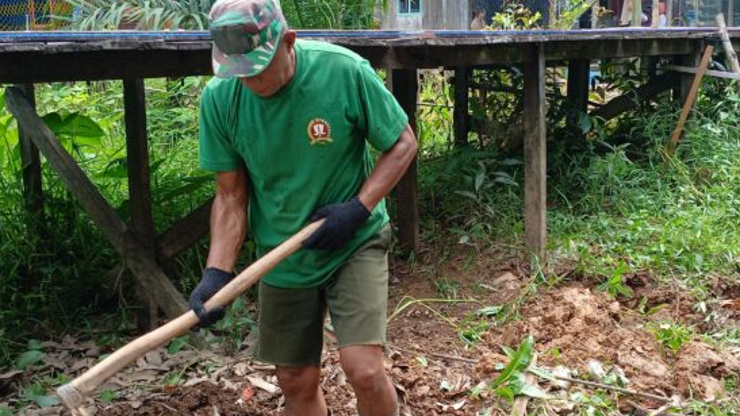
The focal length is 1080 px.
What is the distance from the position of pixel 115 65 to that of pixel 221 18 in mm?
2097

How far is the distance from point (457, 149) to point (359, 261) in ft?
15.9

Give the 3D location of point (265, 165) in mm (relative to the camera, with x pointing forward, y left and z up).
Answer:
(3678, 348, 141)

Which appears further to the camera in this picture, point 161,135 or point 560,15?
point 560,15

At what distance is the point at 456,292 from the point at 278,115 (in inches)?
126

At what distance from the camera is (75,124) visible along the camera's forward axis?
651 centimetres

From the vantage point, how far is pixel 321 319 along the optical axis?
3.85m

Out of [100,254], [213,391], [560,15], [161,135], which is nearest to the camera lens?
[213,391]

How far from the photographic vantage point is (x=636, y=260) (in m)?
6.90

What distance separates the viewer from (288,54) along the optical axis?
355 cm

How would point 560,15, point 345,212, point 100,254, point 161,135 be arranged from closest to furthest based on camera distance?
point 345,212, point 100,254, point 161,135, point 560,15

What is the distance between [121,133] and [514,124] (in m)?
3.04

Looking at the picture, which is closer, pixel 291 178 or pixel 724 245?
pixel 291 178

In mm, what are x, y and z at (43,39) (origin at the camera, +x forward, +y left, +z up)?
(4449, 1297, 667)

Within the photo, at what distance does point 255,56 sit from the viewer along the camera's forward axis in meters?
3.39

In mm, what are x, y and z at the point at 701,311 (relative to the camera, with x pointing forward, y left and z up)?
(6210, -1934, -602)

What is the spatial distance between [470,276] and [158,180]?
208 centimetres

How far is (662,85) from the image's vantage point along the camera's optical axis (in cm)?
949

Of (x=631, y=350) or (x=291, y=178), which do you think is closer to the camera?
(x=291, y=178)

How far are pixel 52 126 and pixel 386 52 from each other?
1.99 m

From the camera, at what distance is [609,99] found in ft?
34.1

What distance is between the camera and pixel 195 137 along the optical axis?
26.9 ft

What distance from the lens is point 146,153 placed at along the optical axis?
5.95 m
